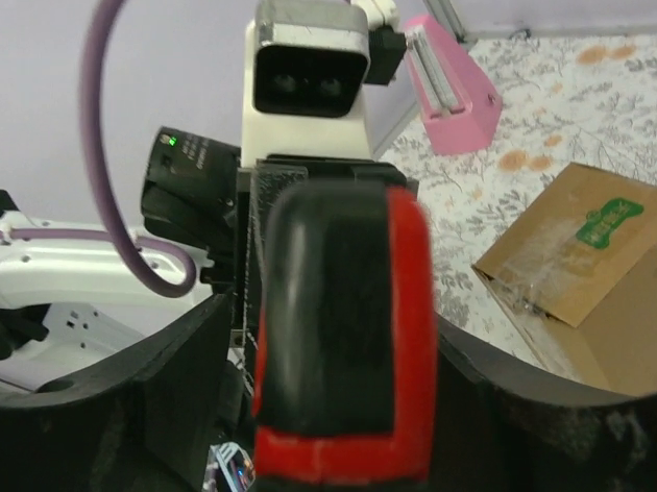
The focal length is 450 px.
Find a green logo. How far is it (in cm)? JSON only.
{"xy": [605, 220], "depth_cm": 30.8}
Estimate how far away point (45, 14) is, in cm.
58.1
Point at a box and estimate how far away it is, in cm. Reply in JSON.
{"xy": [595, 272], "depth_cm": 29.1}
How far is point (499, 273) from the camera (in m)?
0.335
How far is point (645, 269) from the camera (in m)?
0.287
